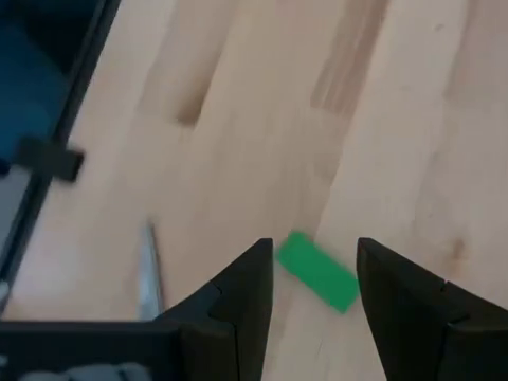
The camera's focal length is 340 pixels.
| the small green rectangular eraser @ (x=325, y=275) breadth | 1.9 cm |
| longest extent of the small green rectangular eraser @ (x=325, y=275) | 4.8 cm |
